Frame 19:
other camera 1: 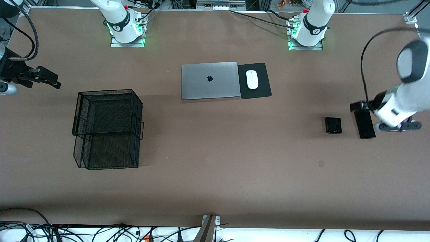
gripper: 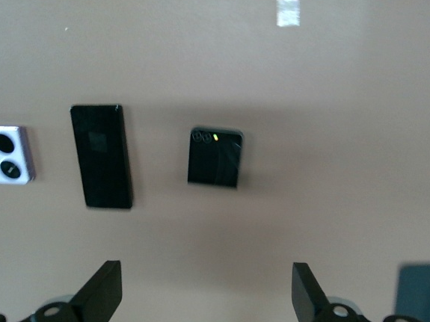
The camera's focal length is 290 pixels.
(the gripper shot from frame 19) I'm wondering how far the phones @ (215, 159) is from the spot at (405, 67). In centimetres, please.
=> 26.3 cm
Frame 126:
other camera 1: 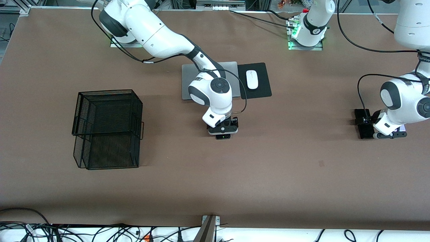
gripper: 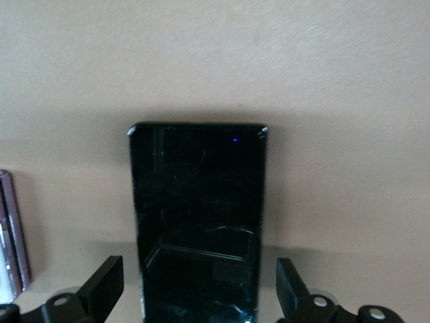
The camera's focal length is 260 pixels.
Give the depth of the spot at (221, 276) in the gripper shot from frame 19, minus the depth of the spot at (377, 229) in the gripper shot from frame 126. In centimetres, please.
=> 33.4 cm
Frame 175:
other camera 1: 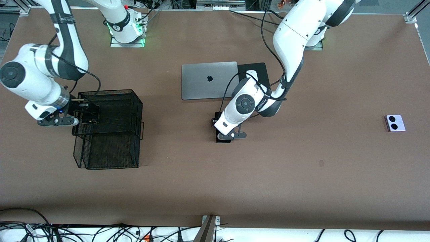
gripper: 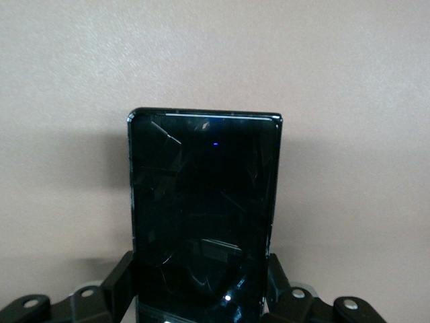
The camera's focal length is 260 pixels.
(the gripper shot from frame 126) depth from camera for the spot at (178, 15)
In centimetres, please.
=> 12.2 cm
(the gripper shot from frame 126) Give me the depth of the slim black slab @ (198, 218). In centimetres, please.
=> 13.9 cm
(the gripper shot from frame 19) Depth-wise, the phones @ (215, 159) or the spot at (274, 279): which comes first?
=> the phones @ (215, 159)
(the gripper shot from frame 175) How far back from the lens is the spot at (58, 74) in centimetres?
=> 12.4 cm
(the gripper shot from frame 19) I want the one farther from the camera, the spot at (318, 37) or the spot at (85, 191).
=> the spot at (85, 191)
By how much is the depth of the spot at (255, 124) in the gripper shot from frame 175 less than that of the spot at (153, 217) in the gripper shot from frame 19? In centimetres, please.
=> 33.8 cm
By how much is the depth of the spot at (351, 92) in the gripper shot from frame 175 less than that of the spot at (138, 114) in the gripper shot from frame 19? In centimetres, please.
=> 24.7 cm
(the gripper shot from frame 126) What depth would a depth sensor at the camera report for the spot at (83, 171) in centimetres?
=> 14.9 cm
